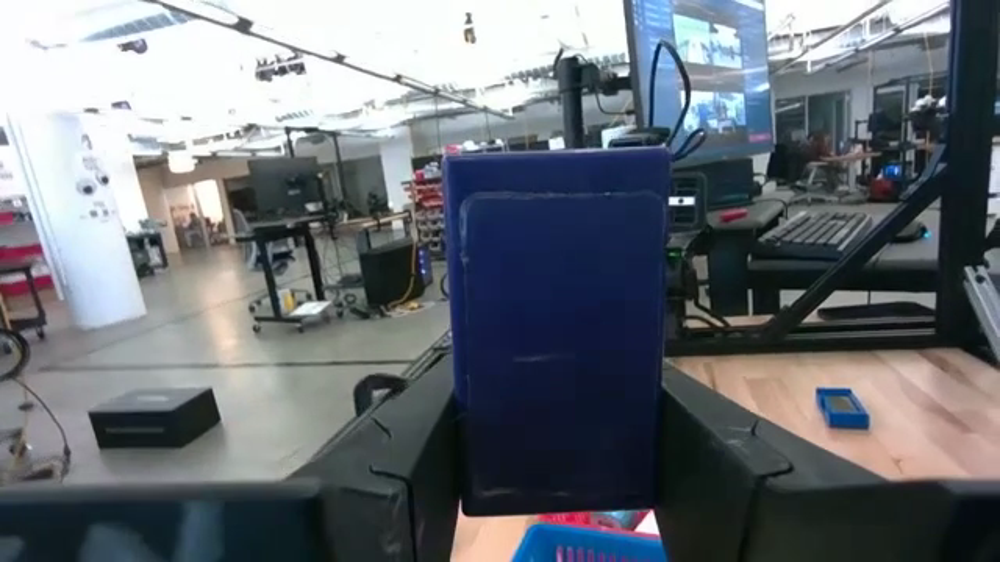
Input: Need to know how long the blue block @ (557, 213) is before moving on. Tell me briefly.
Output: Around 0.061 metres, longest side.
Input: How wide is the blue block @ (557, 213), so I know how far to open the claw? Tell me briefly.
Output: That'd be about 0.034 metres.
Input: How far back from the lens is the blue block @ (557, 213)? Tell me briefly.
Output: I'd estimate 0.079 metres.
